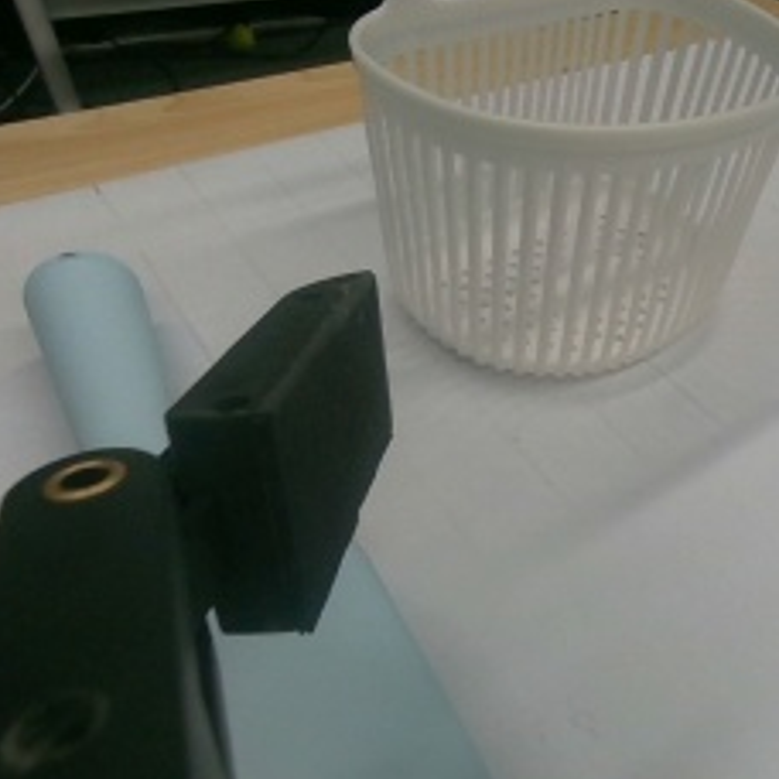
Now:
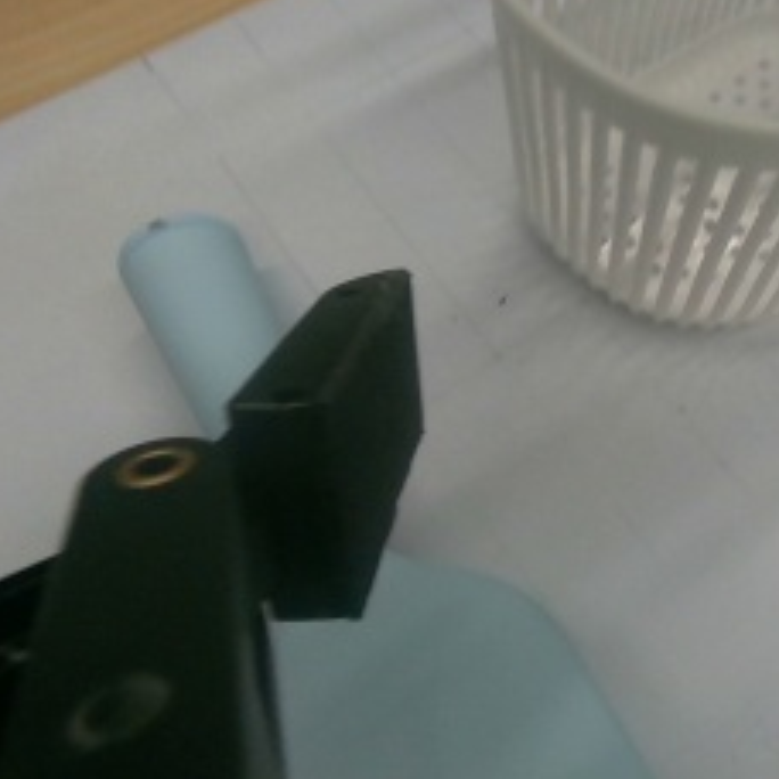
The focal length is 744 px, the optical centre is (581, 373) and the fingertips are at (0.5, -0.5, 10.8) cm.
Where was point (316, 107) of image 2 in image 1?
[232, 224]
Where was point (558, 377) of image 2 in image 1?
[407, 416]
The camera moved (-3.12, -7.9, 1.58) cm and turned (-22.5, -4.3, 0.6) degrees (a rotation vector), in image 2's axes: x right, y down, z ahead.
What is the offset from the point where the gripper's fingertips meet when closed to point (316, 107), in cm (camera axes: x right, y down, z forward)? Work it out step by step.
In image 1: (232, 224)
Lens distortion: small
Without the rotation = (232, 224) rotated by (22.5, 4.3, -0.6) degrees = (241, -109)
Parallax in y = -109 - 107 = -216 px
Pixels from centre = -109 - 373 = -482 px
Depth = (focal length * move down - pixels from centre * move ahead) / parallax = (744 * (-7.9) - (-482) * 1.58) / (-216) = (-5877.6 - (-761.56)) / (-216) = -5116.04 / (-216) = 23.7 cm
Right of the camera = (x - centre x) * depth / focal length = (316 - 581) * 23.7 / 744 = -8.4 cm
Down from the camera = (y - centre y) * depth / focal length = (107 - 373) * 23.7 / 744 = -8.5 cm
From the fingertips = (right, down, depth) - fingertips = (-8.4, -8.5, 23.7) - (0.5, -0.5, 10.8) = (-8.9, -8.0, 12.9) cm
Would closing now pinch that exact spot? no
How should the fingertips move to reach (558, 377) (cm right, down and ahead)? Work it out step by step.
In image 1: (407, 416)
Lens distortion: small
Without the rotation = (407, 416) rotated by (22.5, 4.3, -0.6) degrees = (457, 117)
Parallax in y = 117 - 377 = -260 px
Pixels from centre = 117 - 373 = -256 px
Depth = (focal length * move down - pixels from centre * move ahead) / parallax = (744 * (-7.9) - (-256) * 1.58) / (-260) = (-5877.6 - (-404.48)) / (-260) = -5473.12 / (-260) = 21.1 cm
Right of the camera = (x - centre x) * depth / focal length = (558 - 581) * 21.1 / 744 = -0.7 cm
Down from the camera = (y - centre y) * depth / focal length = (377 - 373) * 21.1 / 744 = 0.1 cm
From the fingertips = (right, down, depth) - fingertips = (-0.7, 0.1, 21.1) - (0.5, -0.5, 10.8) = (-1.2, 0.6, 10.3) cm
Would closing now pinch that exact spot? no
